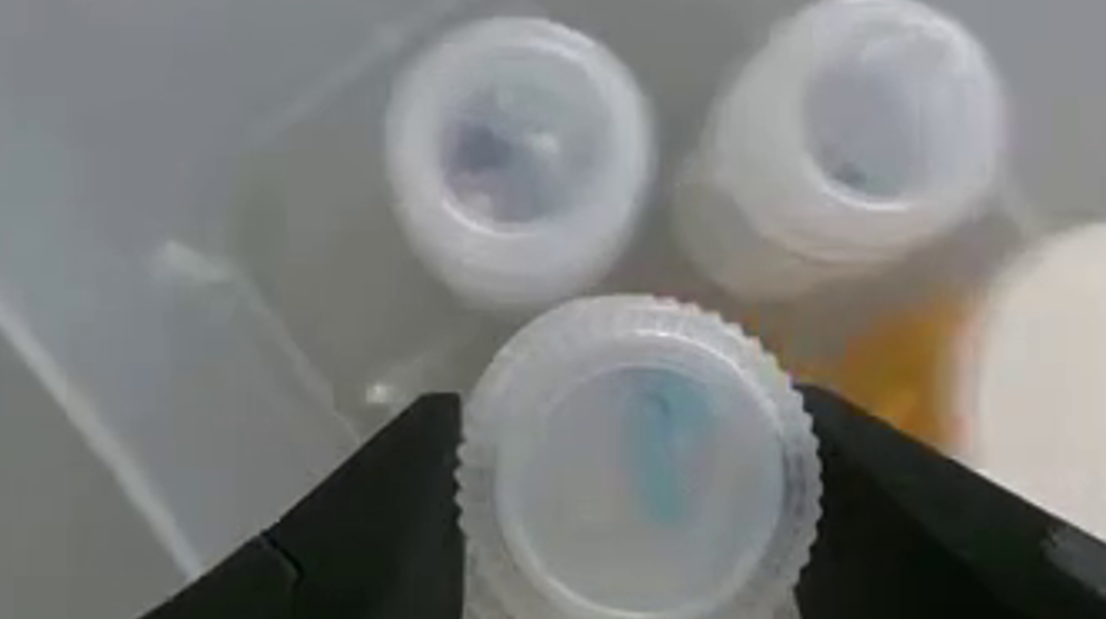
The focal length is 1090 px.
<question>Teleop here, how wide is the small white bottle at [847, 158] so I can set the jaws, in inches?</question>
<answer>1.2 inches.</answer>
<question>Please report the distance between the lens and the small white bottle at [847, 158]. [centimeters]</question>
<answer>12.9 centimeters.</answer>
